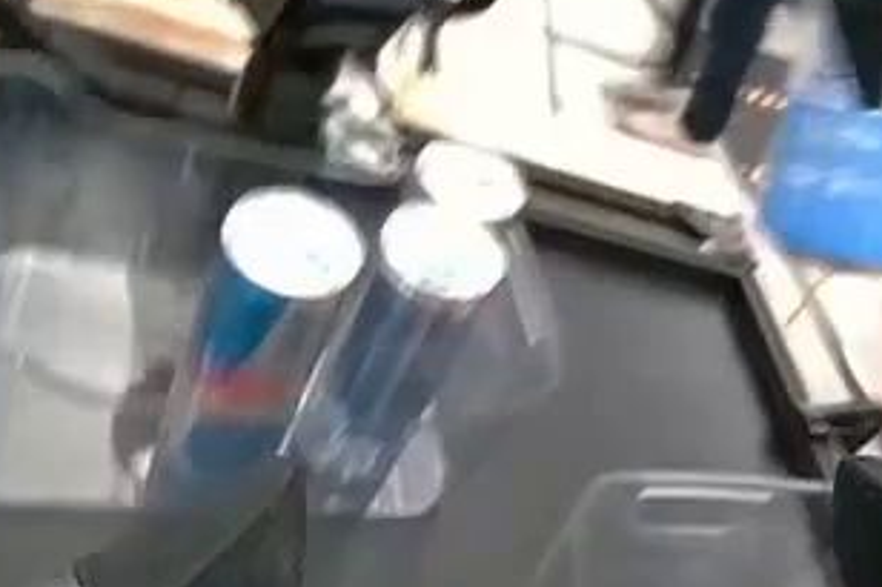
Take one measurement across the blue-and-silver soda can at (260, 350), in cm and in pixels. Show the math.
Physical span ~ 4.8 cm
Opposite edges: (192, 329), (312, 367)
Span in pixels = sqrt((312 - 192)**2 + (367 - 329)**2) = 126 px
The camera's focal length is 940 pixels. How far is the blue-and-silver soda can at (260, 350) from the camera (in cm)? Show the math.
Distance from the camera = focal length * physical span / span in pixels = 940 * 4.8 / 126 = 35.8 cm
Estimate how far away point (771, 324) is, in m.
0.691
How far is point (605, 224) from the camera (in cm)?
69.9
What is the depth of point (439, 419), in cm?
43.6
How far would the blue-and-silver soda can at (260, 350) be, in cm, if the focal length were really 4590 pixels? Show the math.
Distance from the camera = focal length * physical span / span in pixels = 4590 * 4.8 / 126 = 174.9 cm
